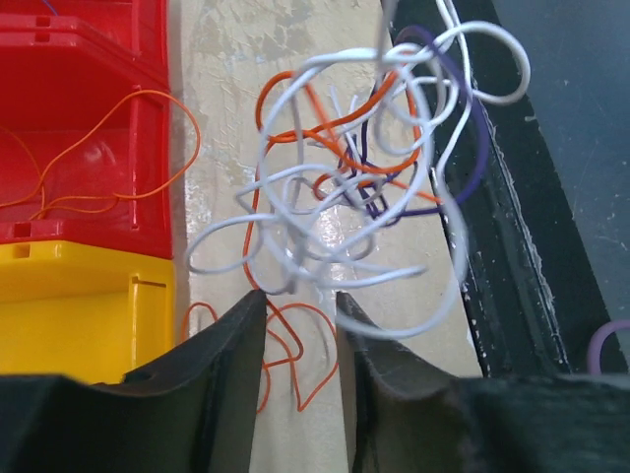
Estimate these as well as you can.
In this photo, of the surface at <474, 112> and the surface at <212, 175>, the more distant one is the surface at <474, 112>.
Measured from the camera, the surface at <158, 203> is 9.1in away.
The distance between the lens and the surface at <358, 371> is 3.2in.
The distance from the camera to the surface at <289, 286> is 10.4in.
